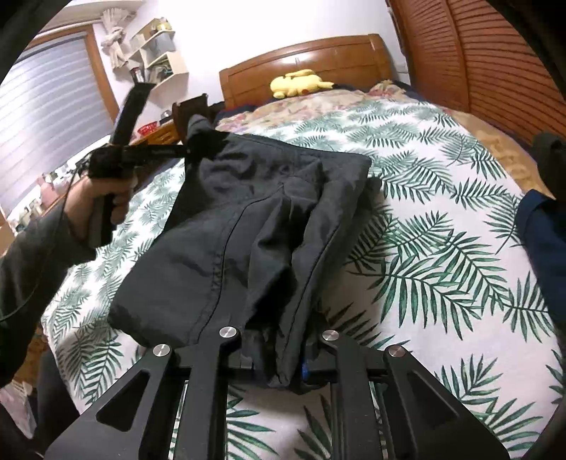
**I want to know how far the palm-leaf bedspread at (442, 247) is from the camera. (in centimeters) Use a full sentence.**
The palm-leaf bedspread at (442, 247) is at a depth of 19.4 cm.

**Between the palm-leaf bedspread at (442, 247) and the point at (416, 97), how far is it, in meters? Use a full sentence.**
The Euclidean distance from the point at (416, 97) to the palm-leaf bedspread at (442, 247) measures 1.098 m.

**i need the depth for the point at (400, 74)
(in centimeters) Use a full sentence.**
The point at (400, 74) sits 120.5 cm from the camera.

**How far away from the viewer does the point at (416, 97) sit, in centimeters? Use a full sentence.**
The depth of the point at (416, 97) is 80.3 cm.

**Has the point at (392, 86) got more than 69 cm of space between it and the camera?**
yes

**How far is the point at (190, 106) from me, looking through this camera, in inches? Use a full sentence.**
In camera coordinates, the point at (190, 106) has a depth of 49.5 in.

